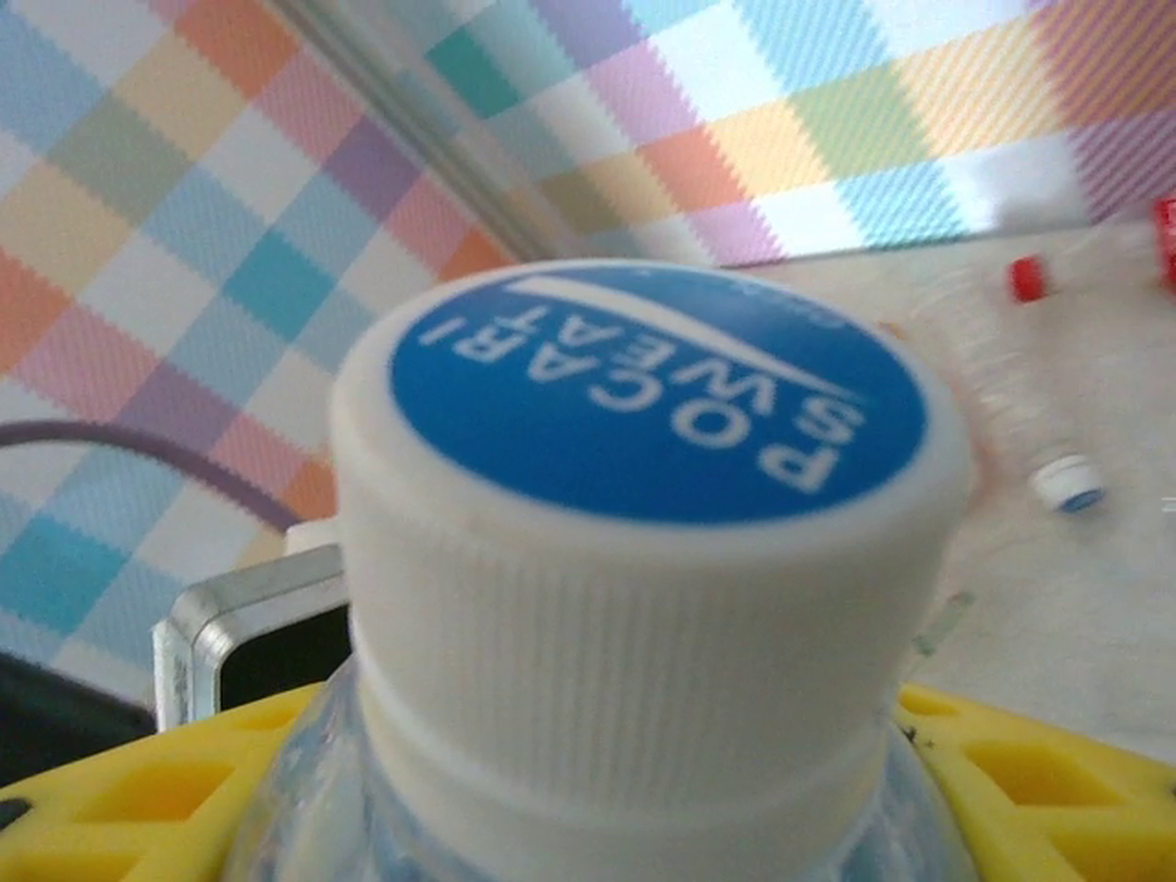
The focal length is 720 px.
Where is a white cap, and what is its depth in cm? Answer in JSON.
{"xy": [651, 497], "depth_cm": 4.8}
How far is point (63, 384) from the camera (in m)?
0.648
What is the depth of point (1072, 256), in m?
0.492
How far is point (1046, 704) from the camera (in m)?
0.367
